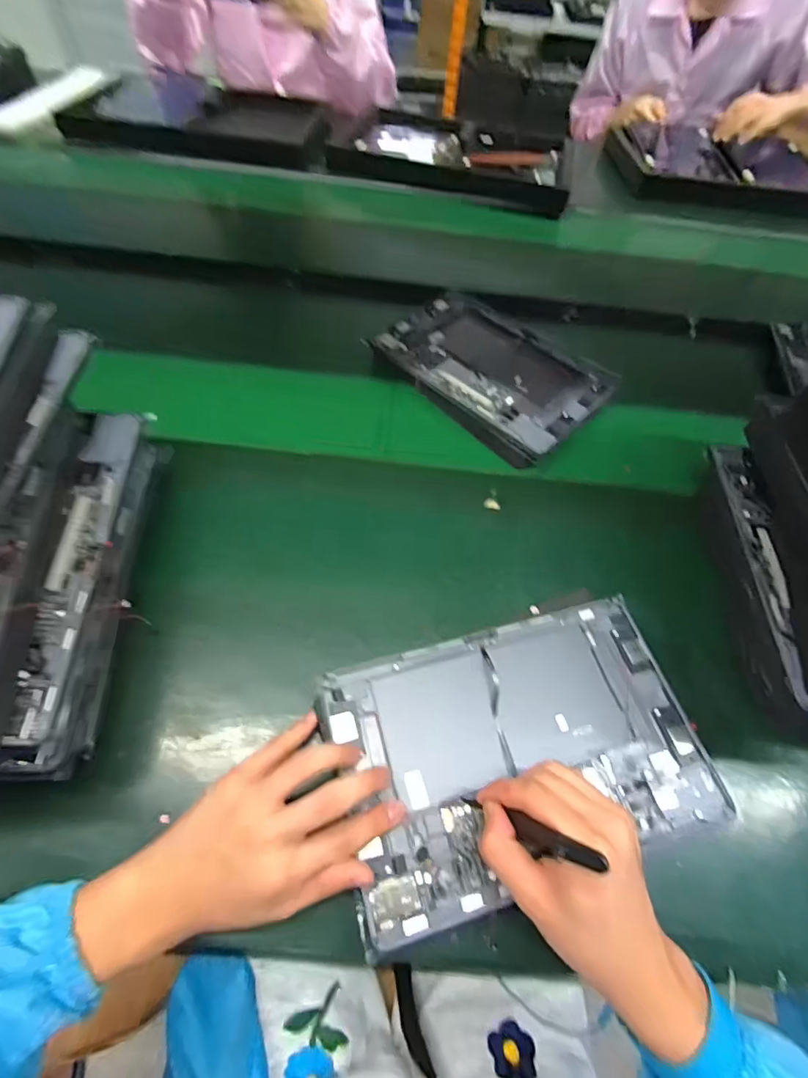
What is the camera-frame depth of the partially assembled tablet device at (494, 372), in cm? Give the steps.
Edges: (420, 308), (576, 431)
True size parallel to the image plane: about 23.9 cm
Apparent size = sqrt((576 - 420)^2 + (431 - 308)^2) = 199 px
Focal length: about 480 px
Depth = focal length * true size / apparent size = 480 * 23.9 / 199 = 57.6 cm
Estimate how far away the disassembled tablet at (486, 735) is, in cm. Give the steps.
Edges: (357, 923), (716, 771)
True size parallel to the image plane: about 27.9 cm
Apparent size = sqrt((716 - 357)^2 + (923 - 771)^2) = 390 px
Depth = focal length * true size / apparent size = 480 * 27.9 / 390 = 34.3 cm
